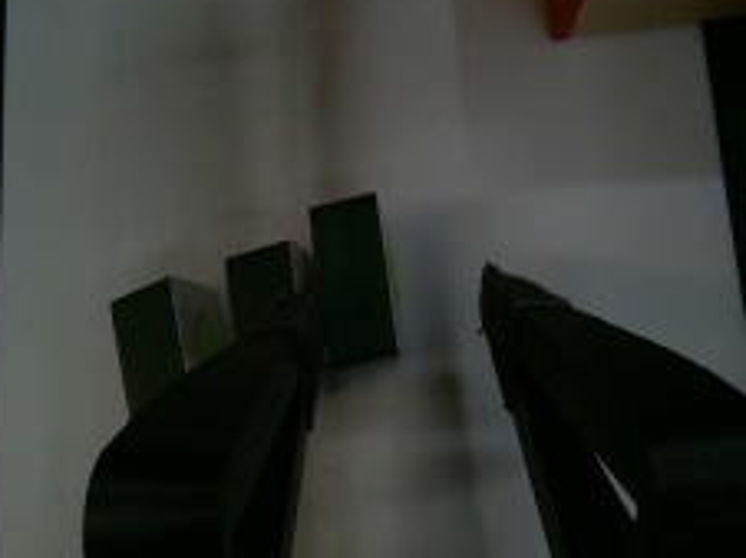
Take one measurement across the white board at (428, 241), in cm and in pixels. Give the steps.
Physical size ≈ 27.0 cm
Edge pixels: (4, 241), (731, 241)
Apparent size = 731 - 4 = 727 px
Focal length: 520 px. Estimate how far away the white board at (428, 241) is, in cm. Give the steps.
Distance from the camera = focal length * physical size / apparent size = 520 * 27.0 / 727 = 19.3 cm
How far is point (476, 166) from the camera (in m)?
0.19
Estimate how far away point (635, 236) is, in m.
0.18
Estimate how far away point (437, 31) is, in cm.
19.6
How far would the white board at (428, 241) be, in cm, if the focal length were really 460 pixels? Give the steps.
Distance from the camera = focal length * physical size / apparent size = 460 * 27.0 / 727 = 17.1 cm
